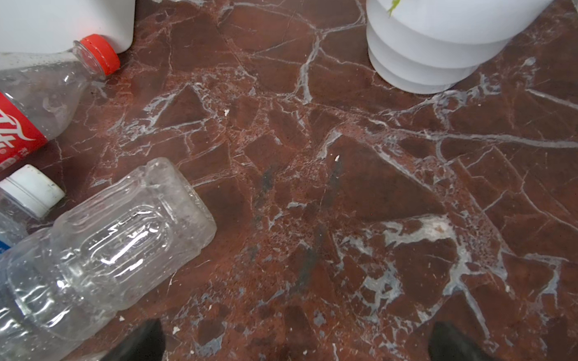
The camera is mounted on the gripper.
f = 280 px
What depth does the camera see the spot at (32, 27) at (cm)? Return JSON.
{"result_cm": 19.7}

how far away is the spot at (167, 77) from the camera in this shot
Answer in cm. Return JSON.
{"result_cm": 25.5}

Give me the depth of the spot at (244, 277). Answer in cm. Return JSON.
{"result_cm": 19.3}

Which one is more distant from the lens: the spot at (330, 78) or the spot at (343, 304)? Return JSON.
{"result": "spot at (330, 78)"}

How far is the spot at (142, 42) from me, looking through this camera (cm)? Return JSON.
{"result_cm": 27.0}

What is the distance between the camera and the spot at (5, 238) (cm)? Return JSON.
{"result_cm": 17.4}

